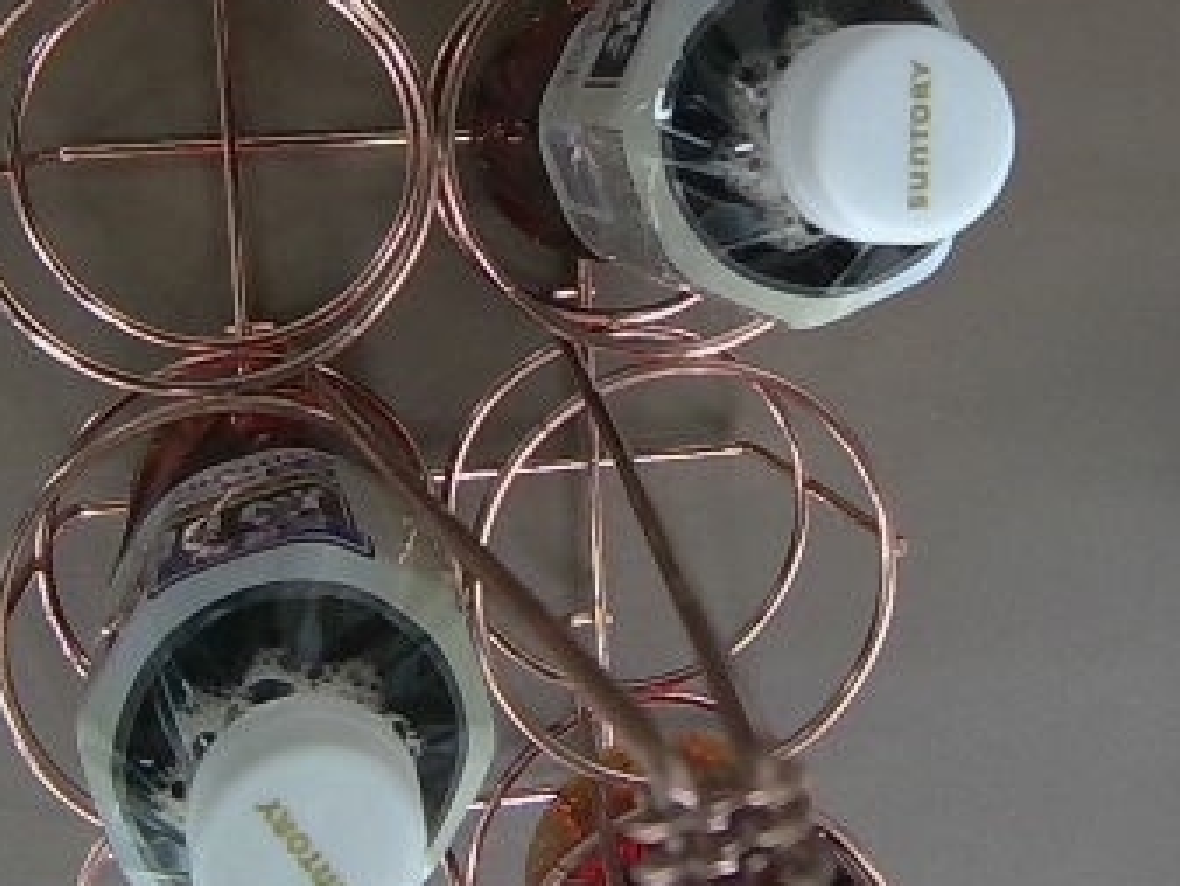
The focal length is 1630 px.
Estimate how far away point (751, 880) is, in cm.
13.3
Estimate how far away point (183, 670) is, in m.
0.238
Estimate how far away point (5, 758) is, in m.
0.412
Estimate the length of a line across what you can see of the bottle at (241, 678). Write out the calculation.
Actual size ≈ 6.2 cm
Edge pixels: (103, 646), (491, 738)
Size in the image = √((491 - 103)² + (738 - 646)²) = 399 px
